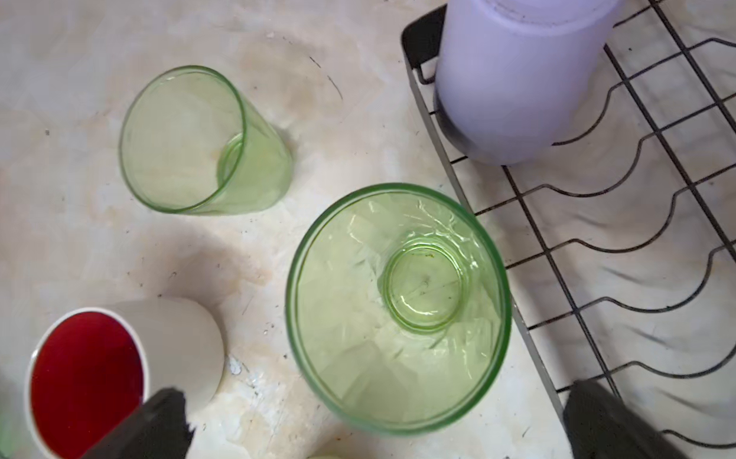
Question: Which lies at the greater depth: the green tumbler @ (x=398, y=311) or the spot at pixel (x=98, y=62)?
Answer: The spot at pixel (x=98, y=62)

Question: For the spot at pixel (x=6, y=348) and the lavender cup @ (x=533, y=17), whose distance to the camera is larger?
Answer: The spot at pixel (x=6, y=348)

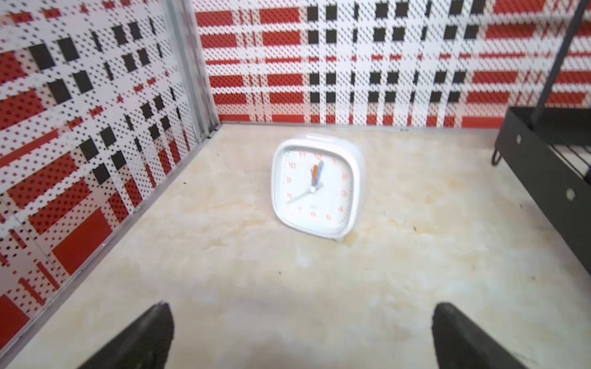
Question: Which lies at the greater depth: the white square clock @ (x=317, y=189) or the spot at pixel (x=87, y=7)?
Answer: The spot at pixel (x=87, y=7)

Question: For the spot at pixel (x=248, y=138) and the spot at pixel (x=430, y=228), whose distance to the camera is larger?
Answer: The spot at pixel (x=248, y=138)

